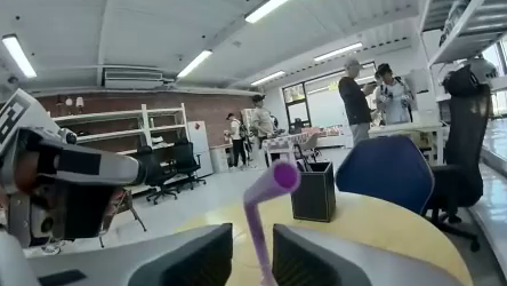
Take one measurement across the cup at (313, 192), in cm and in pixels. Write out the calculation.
True span ≈ 14.4 cm
Opposite edges: (313, 161), (313, 220)
Span in pixels = 220 - 161 = 59 px
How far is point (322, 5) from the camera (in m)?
2.46
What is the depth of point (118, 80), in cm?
327.3
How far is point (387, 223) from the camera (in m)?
0.29
